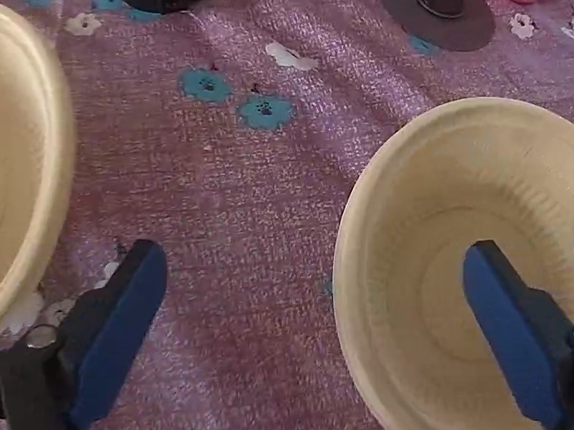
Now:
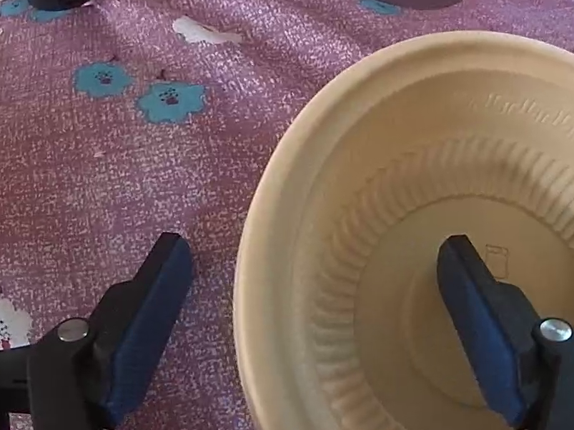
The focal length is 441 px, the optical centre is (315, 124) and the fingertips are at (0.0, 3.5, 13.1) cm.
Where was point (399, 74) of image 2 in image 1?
[445, 124]
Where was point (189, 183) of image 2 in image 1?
[280, 178]
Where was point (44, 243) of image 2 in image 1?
[163, 215]
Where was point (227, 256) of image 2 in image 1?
[306, 233]
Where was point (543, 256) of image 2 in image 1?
[523, 259]
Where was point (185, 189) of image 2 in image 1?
[277, 181]
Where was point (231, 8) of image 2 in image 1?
[309, 35]
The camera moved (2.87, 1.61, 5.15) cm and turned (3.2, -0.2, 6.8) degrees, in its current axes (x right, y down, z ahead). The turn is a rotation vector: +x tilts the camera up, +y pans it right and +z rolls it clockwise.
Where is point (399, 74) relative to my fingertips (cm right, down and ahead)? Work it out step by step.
In image 1: (445, 124)
Lens distortion: small
With the camera's turn undone = (445, 124) rotated by (-3.2, 0.2, -6.8) degrees = (447, 133)
Shift in y = 133 - 74 = 59 px
Pixels from centre = 133 - 124 = 9 px
Depth = (focal length * move down - pixels from centre * move ahead) / shift = (441 * 1.61 - 9 * 5.15) / 59 = (710.01 - 46.35) / 59 = 663.66 / 59 = 11.2 cm
Right of the camera = (x - centre x) * depth / focal length = (399 - 315) * 11.2 / 441 = 2.1 cm
Down from the camera = (y - centre y) * depth / focal length = (74 - 124) * 11.2 / 441 = -1.3 cm
From the fingertips = (right, down, depth) - fingertips = (2.1, -1.3, 11.2) - (0.0, 3.5, 13.1) = (2.1, -4.8, -1.9) cm
Is that point where the fingertips would close? no
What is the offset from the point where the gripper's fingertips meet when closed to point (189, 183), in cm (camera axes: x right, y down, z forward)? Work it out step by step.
In image 1: (280, 178)
Lens distortion: small
With the camera's turn undone = (280, 178) rotated by (-3.2, 0.2, -6.8) degrees = (289, 207)
Shift in x = 289 - 189 = 100 px
Pixels from centre = 289 - 315 = -26 px
Depth = (focal length * move right - pixels from centre * move ahead) / shift = (441 * 2.87 - (-26) * 5.15) / 100 = (1265.67 - (-133.9)) / 100 = 1399.57 / 100 = 14.0 cm
Right of the camera = (x - centre x) * depth / focal length = (189 - 315) * 14.0 / 441 = -4.0 cm
Down from the camera = (y - centre y) * depth / focal length = (183 - 124) * 14.0 / 441 = 1.9 cm
From the fingertips = (right, down, depth) - fingertips = (-4.0, 1.9, 14.0) - (0.0, 3.5, 13.1) = (-4.0, -1.6, 0.9) cm
Is that point where the fingertips would close? maybe
